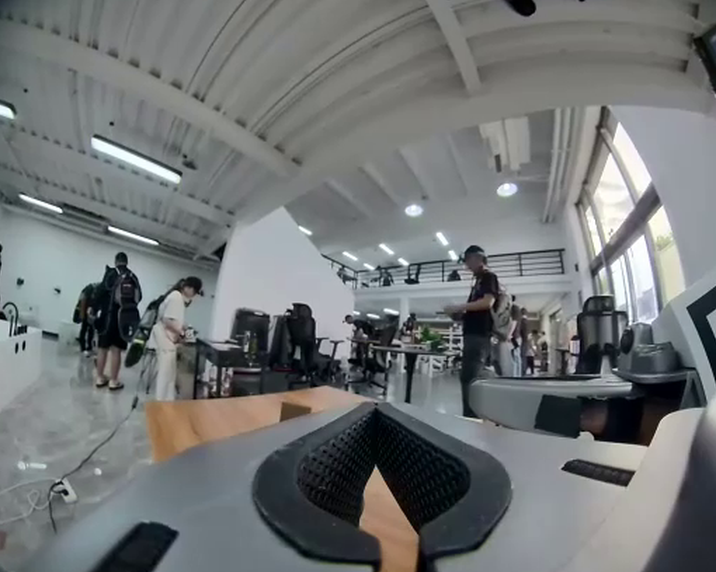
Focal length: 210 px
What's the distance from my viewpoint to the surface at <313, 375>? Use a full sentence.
The camera is separated from the surface at <313, 375> by 8.3 ft.
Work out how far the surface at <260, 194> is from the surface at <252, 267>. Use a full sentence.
distance from the surface at <260, 194> to the surface at <252, 267> is roughly 4.3 ft
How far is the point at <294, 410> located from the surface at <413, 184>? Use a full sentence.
In the real scene, the point at <294, 410> and the surface at <413, 184> are separated by 23.3 ft, point to point.
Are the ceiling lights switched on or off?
The ceiling lights are switched on.
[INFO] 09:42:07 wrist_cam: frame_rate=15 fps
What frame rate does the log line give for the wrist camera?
The log gives a frame rate of 15 fps.
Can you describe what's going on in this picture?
It's a wide-angle view past a gripper into a bright, white-walled open workspace, with several people standing around, desks, office chairs, a railed upper level and tall windows on the right.
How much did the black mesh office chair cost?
The photo doesn't show what the chair cost, so I can't tell.
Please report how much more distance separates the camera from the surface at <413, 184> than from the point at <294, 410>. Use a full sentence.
The front-to-back separation from the point at <294, 410> back to the surface at <413, 184> is 19.2 ft.
